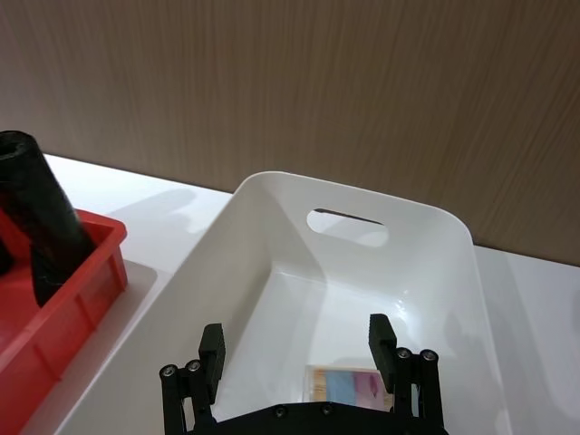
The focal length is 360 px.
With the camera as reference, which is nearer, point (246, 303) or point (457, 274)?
point (457, 274)

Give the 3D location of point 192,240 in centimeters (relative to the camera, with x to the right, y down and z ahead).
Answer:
(-11.3, 2.7, 42.1)

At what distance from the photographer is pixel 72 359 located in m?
0.293

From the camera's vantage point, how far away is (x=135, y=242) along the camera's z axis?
1.346 ft

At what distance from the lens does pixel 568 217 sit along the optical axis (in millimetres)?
408

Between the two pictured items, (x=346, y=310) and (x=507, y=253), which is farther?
(x=507, y=253)

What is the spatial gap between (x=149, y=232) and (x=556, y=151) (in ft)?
1.505

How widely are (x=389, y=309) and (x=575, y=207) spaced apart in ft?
0.817

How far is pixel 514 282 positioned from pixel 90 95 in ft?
1.890

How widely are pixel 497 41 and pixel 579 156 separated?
154mm

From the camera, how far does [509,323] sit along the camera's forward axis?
36.9 centimetres

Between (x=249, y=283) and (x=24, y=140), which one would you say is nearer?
(x=24, y=140)

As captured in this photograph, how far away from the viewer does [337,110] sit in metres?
0.398

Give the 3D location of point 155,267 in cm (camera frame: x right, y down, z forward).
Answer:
(-14.3, 5.4, 38.3)

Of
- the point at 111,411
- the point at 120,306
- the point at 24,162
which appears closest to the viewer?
the point at 111,411

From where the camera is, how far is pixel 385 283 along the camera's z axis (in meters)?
0.362

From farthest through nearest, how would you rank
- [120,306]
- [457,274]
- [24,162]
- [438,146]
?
[438,146] > [120,306] > [457,274] > [24,162]

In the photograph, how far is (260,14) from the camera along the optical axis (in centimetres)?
35.7

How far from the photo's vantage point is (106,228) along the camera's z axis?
1.060 feet

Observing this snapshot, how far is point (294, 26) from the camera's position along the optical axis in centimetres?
35.6

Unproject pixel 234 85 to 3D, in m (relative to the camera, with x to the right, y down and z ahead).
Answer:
(-0.062, -0.152, 0.408)

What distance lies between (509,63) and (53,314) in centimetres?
43.6

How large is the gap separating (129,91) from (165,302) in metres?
0.332
